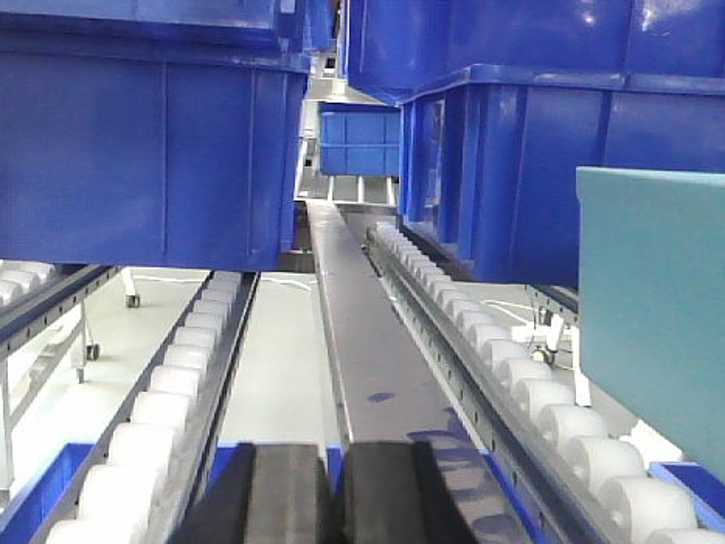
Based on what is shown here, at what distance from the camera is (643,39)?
0.805 metres

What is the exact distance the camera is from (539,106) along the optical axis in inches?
23.14

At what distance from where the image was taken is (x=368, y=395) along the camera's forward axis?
0.348 m

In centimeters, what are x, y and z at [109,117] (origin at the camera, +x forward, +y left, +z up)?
(55.3, 18.5, 11.3)

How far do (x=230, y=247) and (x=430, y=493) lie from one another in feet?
1.695

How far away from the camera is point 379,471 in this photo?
0.327ft

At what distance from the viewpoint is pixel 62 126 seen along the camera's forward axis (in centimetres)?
55.1

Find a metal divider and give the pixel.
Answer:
(368, 339)

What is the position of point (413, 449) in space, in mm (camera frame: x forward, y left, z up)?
(107, -7, -25)

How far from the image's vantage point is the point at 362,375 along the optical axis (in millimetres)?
374

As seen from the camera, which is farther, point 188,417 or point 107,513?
point 188,417

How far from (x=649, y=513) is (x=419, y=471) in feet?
0.686

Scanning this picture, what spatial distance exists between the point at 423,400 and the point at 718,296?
12.9cm

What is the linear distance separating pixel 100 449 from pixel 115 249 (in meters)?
0.292

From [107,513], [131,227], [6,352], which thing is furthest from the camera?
[131,227]

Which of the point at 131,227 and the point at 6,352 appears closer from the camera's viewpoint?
the point at 6,352

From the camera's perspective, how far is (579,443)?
1.104ft

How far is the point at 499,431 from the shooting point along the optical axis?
399 millimetres
